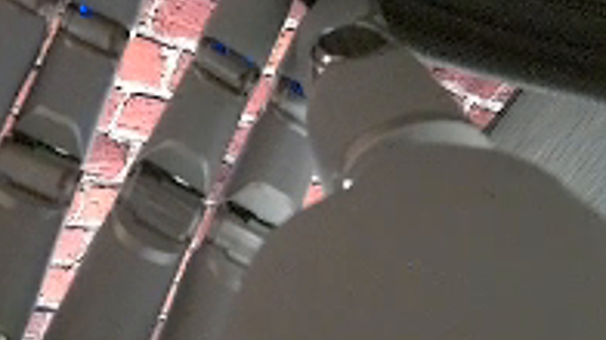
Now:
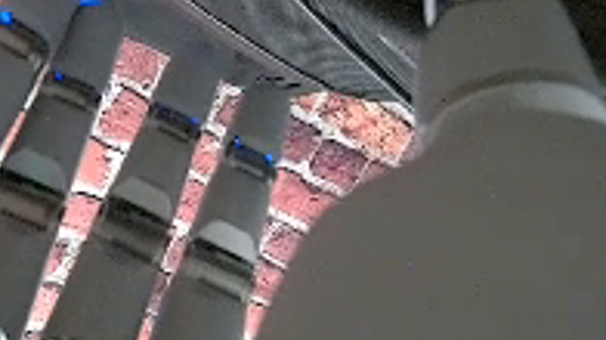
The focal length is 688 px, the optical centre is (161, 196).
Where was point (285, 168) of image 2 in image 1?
hidden
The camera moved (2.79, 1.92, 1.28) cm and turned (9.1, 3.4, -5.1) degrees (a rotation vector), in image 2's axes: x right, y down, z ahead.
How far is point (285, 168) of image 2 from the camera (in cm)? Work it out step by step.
In image 1: hidden, so can't triangulate
Depth by eye ≈ 101.1 cm
